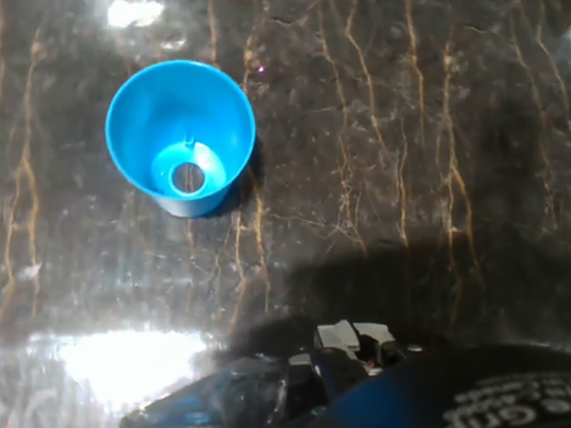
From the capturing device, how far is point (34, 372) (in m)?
0.333

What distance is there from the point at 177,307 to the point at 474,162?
0.758 ft

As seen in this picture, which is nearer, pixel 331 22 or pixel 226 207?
pixel 226 207

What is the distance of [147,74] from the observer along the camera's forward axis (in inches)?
11.28

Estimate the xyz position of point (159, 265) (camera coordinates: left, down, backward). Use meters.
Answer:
(0.082, 0.033, -0.356)

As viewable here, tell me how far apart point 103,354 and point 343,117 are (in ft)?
0.745

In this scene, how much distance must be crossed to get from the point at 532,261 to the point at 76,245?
30.9cm

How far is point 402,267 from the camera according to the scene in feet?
1.244

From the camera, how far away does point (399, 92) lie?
0.406 meters

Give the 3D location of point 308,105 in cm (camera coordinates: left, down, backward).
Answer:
(-1.6, -7.7, -39.4)

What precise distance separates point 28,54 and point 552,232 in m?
0.384

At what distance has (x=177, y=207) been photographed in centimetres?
32.1

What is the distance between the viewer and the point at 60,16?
38.2cm

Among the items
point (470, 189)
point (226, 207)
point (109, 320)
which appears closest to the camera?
point (109, 320)

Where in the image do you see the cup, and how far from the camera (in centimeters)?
(181, 139), 37.0 centimeters

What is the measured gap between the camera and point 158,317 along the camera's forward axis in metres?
0.350

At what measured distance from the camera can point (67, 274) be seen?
0.347m

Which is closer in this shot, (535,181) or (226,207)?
(226,207)
